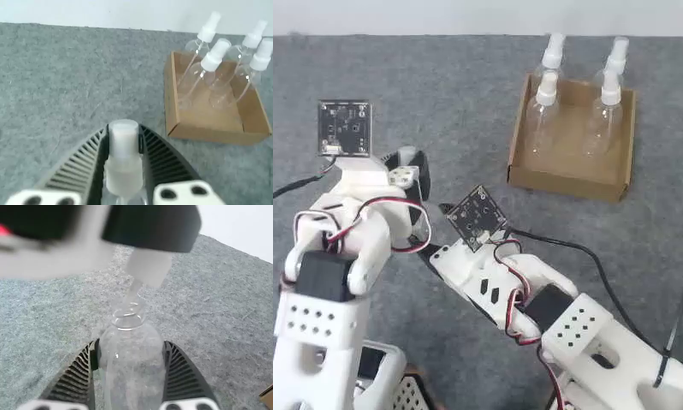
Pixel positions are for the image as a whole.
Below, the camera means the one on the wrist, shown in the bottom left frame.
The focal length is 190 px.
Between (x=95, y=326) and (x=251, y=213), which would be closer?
(x=95, y=326)

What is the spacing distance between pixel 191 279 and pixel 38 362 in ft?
0.880

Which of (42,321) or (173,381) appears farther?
(42,321)

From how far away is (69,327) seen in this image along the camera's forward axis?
26.7 cm

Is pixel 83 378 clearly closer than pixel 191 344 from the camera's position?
Yes

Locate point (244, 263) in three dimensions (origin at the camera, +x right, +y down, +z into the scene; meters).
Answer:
(0.198, -0.084, 0.367)

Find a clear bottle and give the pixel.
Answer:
(128, 376)

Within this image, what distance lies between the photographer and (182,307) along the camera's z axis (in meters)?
0.301

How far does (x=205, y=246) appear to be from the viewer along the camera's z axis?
15.87 inches

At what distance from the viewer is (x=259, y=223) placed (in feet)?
1.228

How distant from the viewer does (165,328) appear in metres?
0.269

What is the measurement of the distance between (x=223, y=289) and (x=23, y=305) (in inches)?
12.57

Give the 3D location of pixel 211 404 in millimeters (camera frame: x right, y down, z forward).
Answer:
(28, 38, 77)

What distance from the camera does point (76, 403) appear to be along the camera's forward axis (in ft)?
0.251

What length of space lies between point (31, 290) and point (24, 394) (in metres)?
0.168

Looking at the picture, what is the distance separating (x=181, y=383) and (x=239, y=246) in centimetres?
42.6

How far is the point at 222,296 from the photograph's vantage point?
0.313 metres

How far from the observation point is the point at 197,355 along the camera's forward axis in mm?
243
